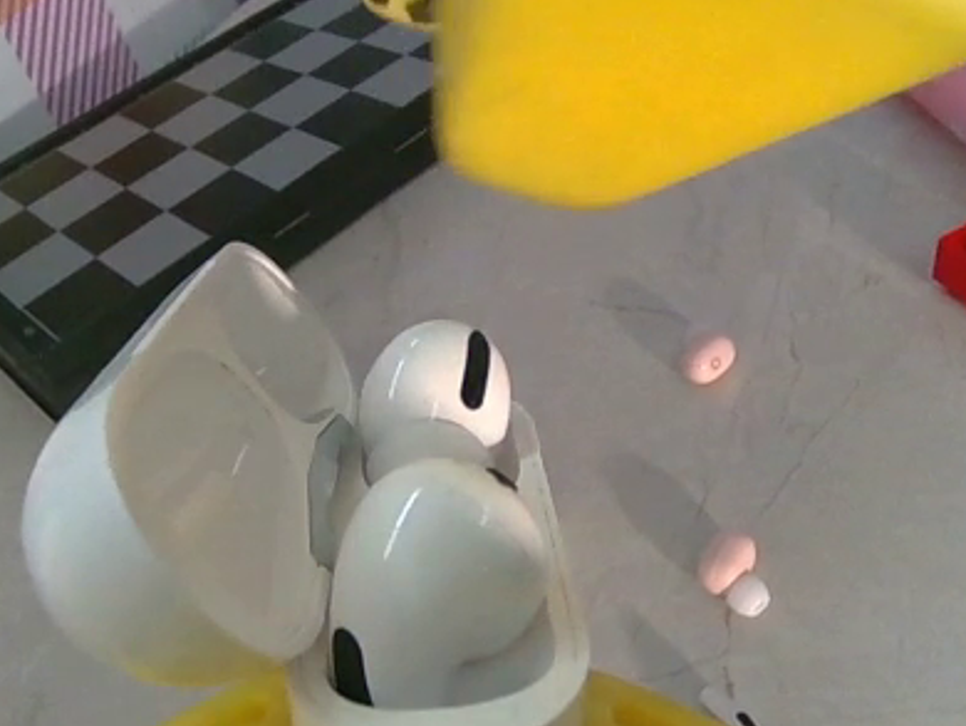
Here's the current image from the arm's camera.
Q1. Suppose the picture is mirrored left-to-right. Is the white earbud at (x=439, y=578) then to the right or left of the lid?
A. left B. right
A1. A.

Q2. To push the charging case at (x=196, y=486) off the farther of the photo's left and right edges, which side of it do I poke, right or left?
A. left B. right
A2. A.

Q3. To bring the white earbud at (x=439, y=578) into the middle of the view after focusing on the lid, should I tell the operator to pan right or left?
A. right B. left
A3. A.

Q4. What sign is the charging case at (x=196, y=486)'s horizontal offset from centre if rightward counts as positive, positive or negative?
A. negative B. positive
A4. A.

